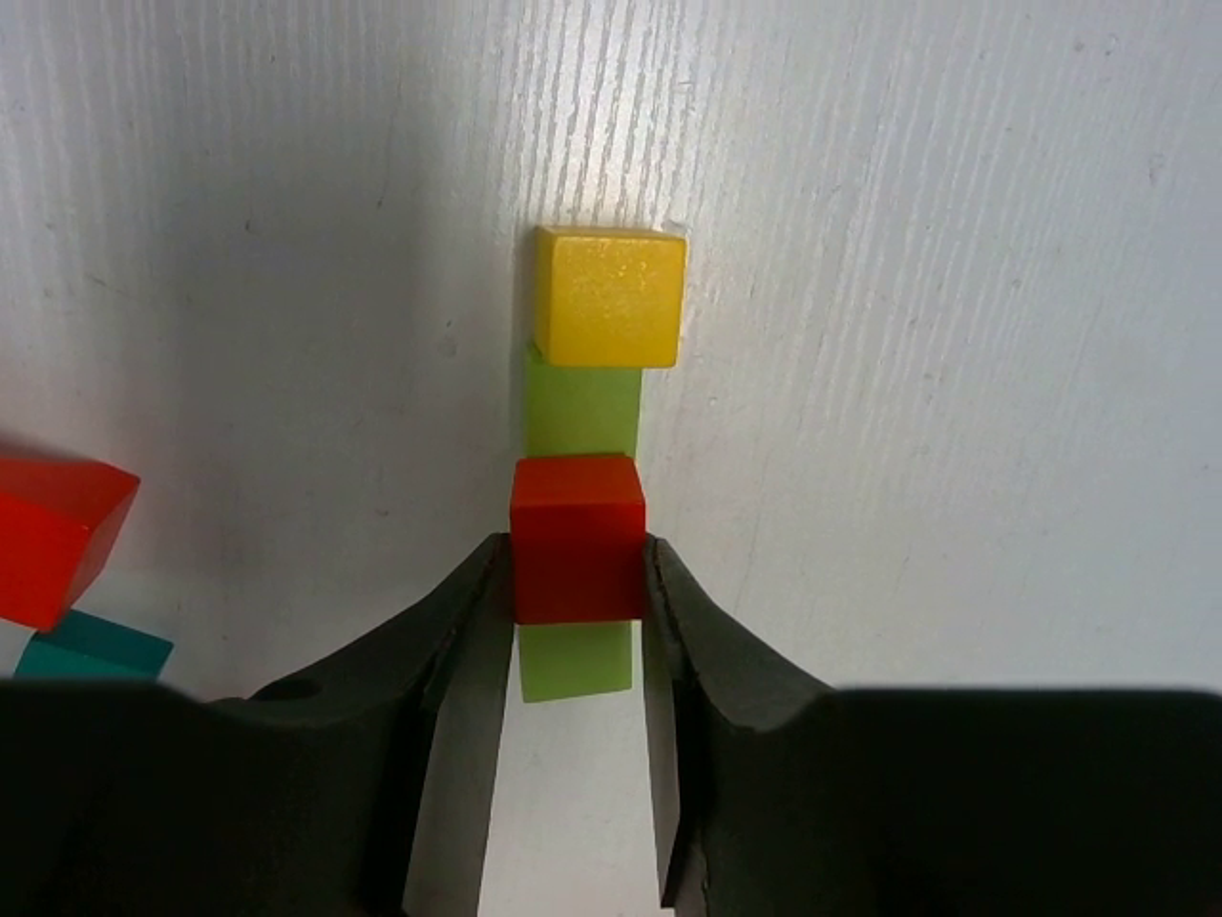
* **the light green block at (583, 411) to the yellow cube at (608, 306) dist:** 2.6 cm
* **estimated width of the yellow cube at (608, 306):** 2.7 cm
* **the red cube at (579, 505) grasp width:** 2.5 cm
